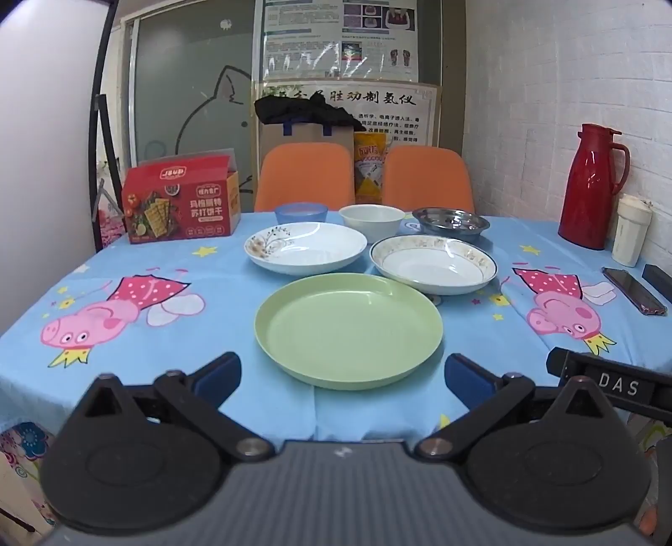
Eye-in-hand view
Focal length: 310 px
From the camera's viewpoint, the farther of the gold-rimmed deep plate at pixel 434,263 and the red thermos at pixel 592,185 is the red thermos.
Along the camera's viewing axis, the green plate at pixel 349,330 is 30.8 cm out.
Straight-line distance, the gold-rimmed deep plate at pixel 434,263 to the white flower-printed plate at pixel 305,247: 20.4 cm.
The red cracker box at pixel 181,206 is at a depth of 51.6 cm.
The actual distance between the red cracker box at pixel 181,206 and point 547,101 is close to 108.3 cm.
The camera sees the white flower-printed plate at pixel 305,247 at a depth of 50.4 cm.
Between point 203,126 and point 226,262, the one that comes first in depth is point 226,262.
